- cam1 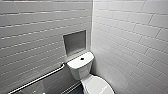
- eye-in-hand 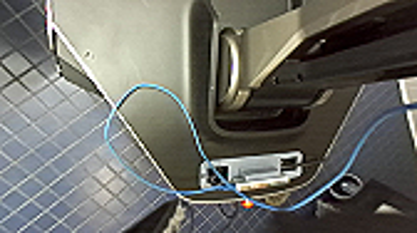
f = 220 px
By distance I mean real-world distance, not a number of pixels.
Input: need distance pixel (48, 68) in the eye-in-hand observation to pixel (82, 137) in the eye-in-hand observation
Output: 206mm
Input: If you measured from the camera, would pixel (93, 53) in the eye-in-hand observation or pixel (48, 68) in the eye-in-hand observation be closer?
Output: pixel (93, 53) in the eye-in-hand observation
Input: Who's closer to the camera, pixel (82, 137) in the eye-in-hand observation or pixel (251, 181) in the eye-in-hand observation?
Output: pixel (251, 181) in the eye-in-hand observation
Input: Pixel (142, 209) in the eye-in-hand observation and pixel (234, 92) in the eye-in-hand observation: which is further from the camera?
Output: pixel (142, 209) in the eye-in-hand observation
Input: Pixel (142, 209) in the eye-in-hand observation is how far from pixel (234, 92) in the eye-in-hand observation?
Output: 592mm
